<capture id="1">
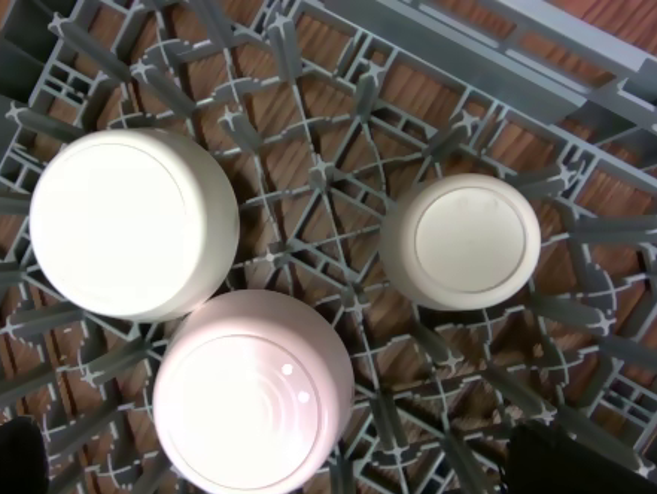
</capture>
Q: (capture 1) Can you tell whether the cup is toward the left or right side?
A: Left.
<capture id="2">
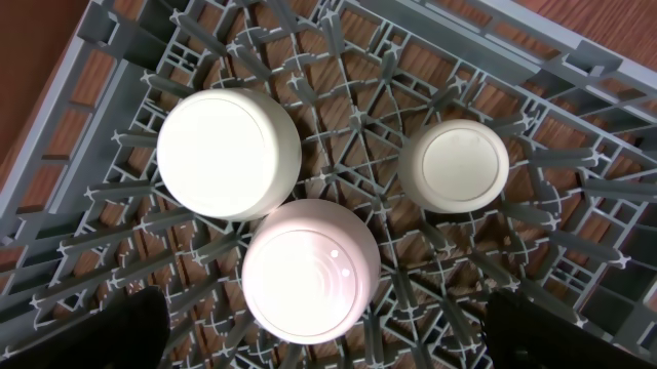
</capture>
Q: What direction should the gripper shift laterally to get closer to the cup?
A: Left.
